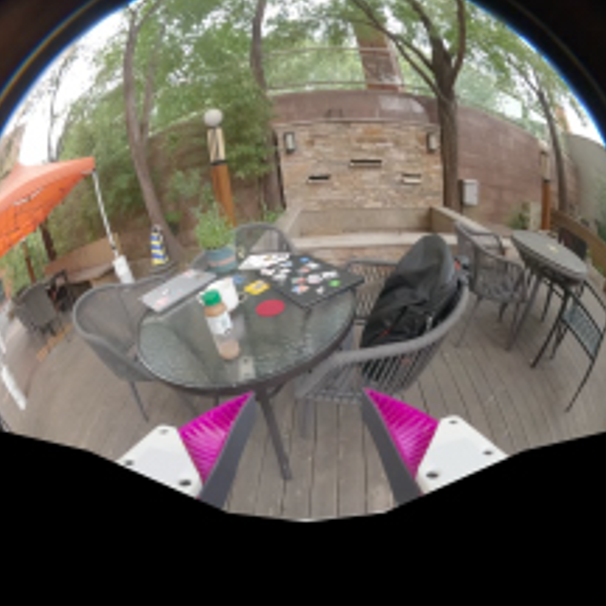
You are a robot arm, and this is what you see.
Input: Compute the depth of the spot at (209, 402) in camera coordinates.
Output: The spot at (209, 402) sits about 48.4 in away.
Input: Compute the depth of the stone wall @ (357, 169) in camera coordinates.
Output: The stone wall @ (357, 169) sits about 125.5 in away.
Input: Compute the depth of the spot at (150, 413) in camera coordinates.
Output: The spot at (150, 413) sits about 45.7 in away.
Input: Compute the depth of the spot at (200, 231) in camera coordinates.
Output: The spot at (200, 231) sits about 37.4 in away.
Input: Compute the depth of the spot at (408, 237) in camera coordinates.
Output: The spot at (408, 237) sits about 82.1 in away.
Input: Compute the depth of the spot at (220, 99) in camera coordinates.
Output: The spot at (220, 99) sits about 87.6 in away.
